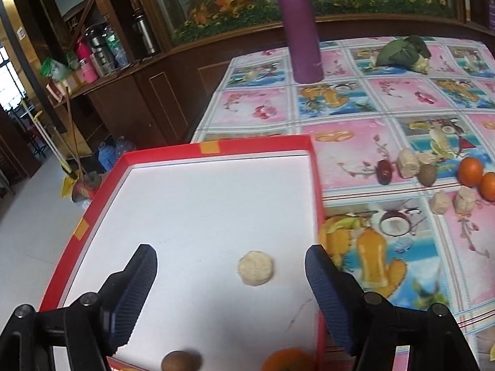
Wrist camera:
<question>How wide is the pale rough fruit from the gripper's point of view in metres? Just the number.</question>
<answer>0.029</answer>
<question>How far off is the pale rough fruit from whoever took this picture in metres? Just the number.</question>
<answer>0.192</answer>
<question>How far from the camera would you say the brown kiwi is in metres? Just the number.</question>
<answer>0.143</answer>
